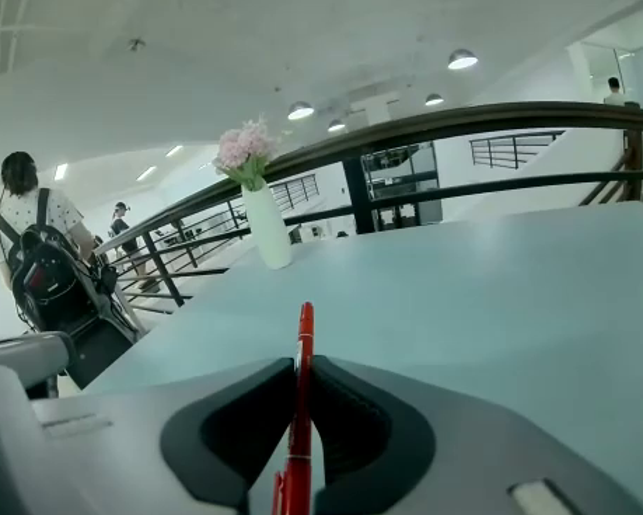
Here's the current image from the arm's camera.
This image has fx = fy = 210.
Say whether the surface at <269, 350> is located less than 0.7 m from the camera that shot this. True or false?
true

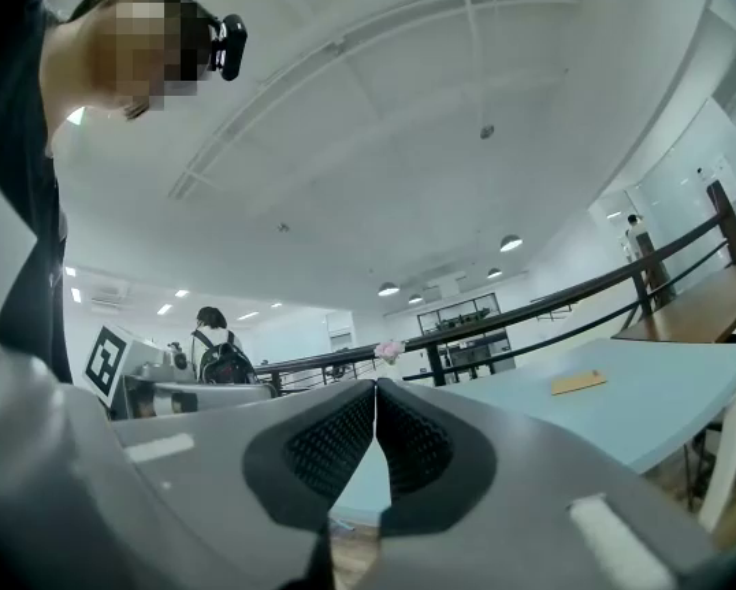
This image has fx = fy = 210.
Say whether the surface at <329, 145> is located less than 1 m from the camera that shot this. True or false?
false

